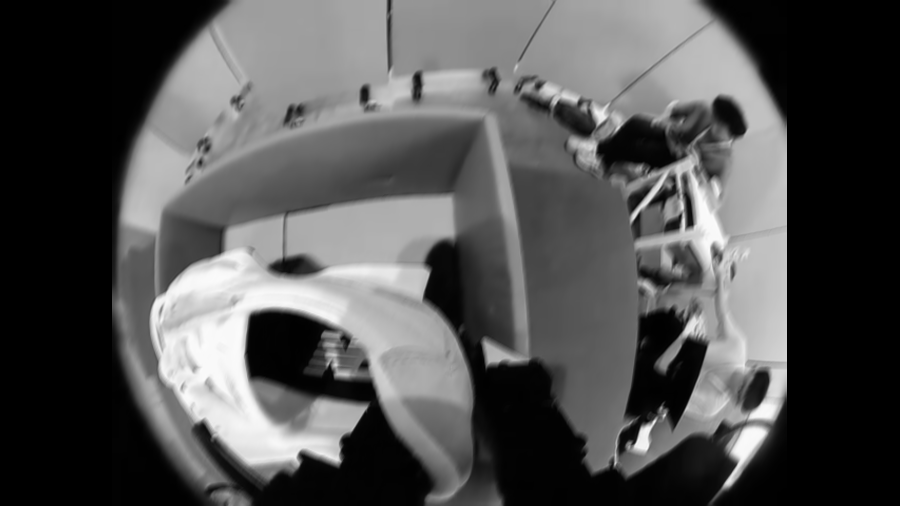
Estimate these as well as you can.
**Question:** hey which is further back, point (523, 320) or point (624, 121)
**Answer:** point (624, 121)

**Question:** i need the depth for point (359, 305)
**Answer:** roughly 0.073 m

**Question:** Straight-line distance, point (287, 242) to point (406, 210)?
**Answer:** roughly 0.156 m

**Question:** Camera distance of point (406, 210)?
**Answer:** roughly 0.236 m

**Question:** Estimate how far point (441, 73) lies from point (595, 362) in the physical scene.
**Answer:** roughly 1.733 m

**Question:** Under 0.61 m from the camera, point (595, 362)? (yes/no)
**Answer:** yes

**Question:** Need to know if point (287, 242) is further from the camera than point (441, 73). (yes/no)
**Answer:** no

